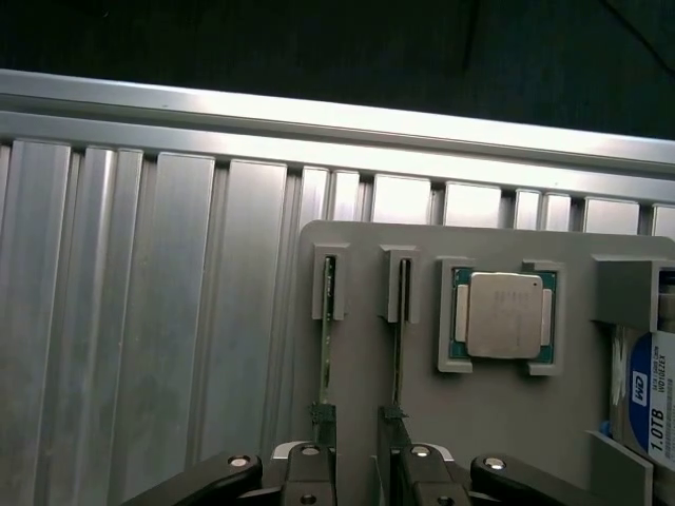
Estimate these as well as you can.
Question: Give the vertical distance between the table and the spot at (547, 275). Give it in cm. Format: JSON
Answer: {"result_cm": 1.8}

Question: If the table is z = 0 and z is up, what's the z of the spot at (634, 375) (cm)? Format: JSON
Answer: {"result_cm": 3.0}

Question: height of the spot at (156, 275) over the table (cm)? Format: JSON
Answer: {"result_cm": 0.0}

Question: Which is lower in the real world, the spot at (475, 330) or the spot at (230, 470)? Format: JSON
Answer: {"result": "spot at (475, 330)"}

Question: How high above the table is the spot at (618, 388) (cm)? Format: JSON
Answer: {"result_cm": 2.0}

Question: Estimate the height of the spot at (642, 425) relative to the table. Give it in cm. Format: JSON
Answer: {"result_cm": 3.5}

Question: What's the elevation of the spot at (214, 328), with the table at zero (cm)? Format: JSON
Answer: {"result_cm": 0.0}

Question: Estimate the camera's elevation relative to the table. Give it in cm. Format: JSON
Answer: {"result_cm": 22.7}

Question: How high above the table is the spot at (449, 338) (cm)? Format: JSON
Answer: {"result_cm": 1.7}

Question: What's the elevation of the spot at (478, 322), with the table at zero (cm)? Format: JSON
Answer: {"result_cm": 2.1}

